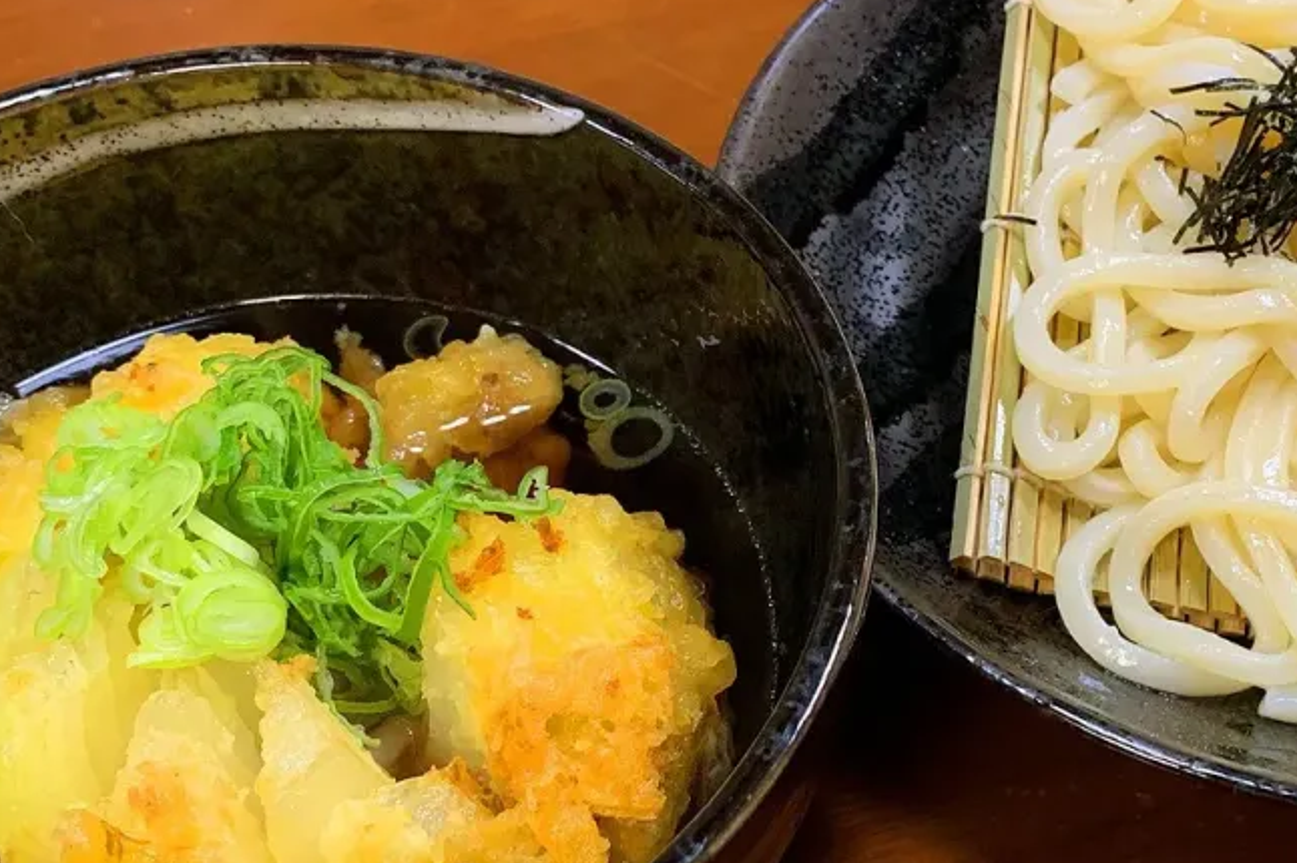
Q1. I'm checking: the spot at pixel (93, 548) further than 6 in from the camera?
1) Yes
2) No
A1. 1) Yes

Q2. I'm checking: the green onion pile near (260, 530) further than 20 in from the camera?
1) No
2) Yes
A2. 1) No

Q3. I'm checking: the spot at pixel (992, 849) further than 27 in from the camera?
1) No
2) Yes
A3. 1) No

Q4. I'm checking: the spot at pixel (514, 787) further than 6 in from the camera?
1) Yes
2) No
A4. 1) Yes

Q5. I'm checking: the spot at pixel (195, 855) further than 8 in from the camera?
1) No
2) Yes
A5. 2) Yes

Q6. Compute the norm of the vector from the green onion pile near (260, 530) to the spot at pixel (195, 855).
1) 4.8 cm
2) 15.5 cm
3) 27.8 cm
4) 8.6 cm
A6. 1) 4.8 cm

